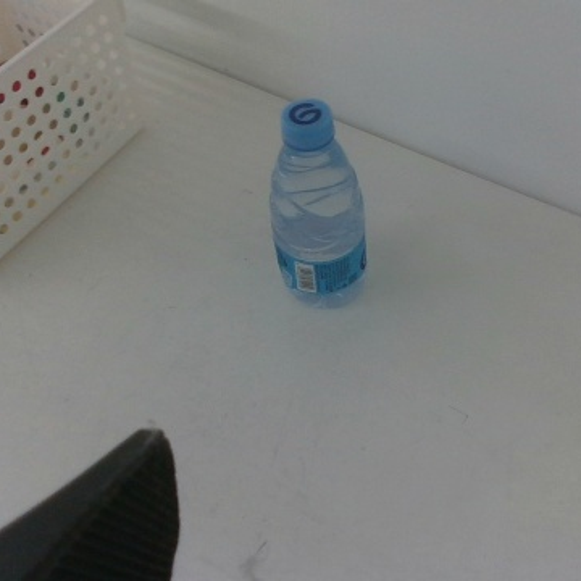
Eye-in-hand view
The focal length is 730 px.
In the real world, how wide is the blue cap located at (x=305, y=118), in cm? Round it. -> I'd say 3cm.
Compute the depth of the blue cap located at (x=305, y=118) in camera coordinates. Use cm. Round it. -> I'd estimate 45cm.
